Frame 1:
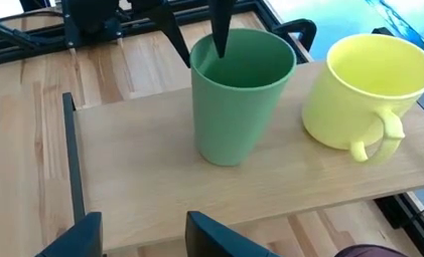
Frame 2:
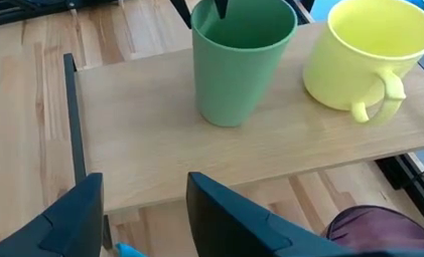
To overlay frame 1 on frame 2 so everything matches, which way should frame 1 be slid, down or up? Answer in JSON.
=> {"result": "up"}
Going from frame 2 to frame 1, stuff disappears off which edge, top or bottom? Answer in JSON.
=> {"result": "bottom"}
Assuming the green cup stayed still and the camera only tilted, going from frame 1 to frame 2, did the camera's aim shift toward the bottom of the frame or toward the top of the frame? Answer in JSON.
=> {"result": "toward the bottom of the frame"}
